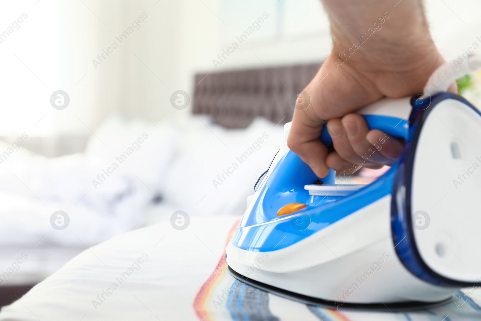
**Is the spot at (280, 184) less than 0.6m out from the lens?**
Nope.

**Is the brown headboard less than 2m out from the lens?**
Nope.

**Is the white pillow located at (220, 166) less than 1m out from the lens?**
Nope.

